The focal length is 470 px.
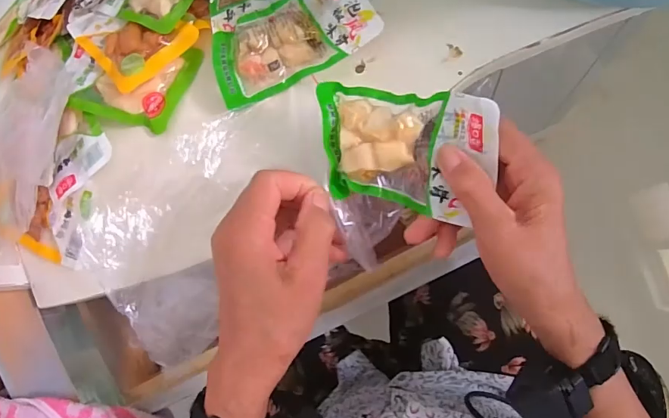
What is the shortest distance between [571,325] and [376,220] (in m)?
0.202

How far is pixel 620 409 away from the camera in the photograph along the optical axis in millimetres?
261

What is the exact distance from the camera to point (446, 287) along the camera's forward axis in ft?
1.529

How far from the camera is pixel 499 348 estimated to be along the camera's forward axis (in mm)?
433

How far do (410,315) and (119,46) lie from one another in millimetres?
401

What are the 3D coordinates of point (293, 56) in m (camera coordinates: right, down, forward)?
(-0.031, -0.117, 0.341)

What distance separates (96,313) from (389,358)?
1.078ft

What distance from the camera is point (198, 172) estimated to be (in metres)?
0.338

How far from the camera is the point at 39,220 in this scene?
0.378 metres

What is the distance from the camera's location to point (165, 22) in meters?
0.351

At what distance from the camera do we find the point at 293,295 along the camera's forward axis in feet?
0.864

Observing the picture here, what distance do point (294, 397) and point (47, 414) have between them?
10.17 inches

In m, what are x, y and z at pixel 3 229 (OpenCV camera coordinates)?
(-0.323, 0.007, 0.374)

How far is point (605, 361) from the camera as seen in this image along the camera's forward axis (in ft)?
0.849

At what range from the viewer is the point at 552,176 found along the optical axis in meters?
0.252

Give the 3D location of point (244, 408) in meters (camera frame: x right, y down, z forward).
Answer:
(-0.056, 0.121, 0.262)

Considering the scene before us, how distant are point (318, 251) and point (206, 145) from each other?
0.129m
